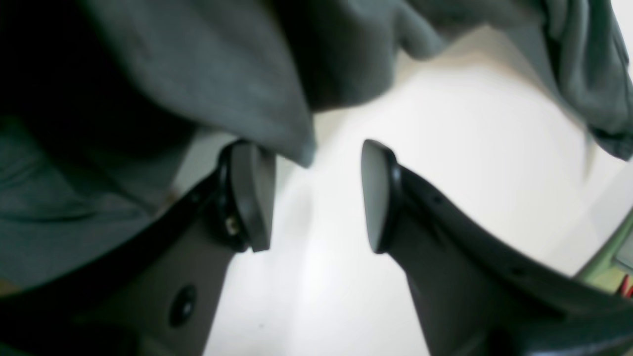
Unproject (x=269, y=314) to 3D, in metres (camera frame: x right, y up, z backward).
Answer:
(-0.029, -0.082, -0.163)

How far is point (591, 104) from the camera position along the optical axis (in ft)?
0.677

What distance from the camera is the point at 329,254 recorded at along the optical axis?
167 millimetres

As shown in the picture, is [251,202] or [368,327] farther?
[368,327]

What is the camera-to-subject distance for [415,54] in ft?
0.458

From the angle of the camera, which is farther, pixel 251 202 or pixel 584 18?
pixel 584 18

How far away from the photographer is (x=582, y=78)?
0.193 metres

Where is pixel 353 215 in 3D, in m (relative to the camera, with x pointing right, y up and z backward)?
(0.022, -0.022, -0.164)

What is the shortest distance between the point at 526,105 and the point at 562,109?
0.047 m

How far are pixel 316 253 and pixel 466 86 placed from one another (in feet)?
0.446

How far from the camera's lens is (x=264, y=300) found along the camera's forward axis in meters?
0.159

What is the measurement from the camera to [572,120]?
22.2cm

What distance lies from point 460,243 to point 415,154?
112 millimetres

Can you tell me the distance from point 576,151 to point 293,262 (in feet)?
0.890

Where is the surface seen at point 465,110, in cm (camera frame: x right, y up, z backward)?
(9.3, 4.3, -17.0)

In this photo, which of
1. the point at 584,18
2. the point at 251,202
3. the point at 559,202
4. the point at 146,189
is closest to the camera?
the point at 251,202

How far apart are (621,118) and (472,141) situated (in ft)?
0.505

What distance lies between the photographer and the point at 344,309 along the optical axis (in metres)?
0.188

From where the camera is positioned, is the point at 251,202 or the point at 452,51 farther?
the point at 452,51

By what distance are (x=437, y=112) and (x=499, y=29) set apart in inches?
2.37

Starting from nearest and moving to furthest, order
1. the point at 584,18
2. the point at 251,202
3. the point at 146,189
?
the point at 251,202
the point at 146,189
the point at 584,18

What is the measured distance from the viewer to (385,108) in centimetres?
14.9

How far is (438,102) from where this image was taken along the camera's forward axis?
16.0 cm
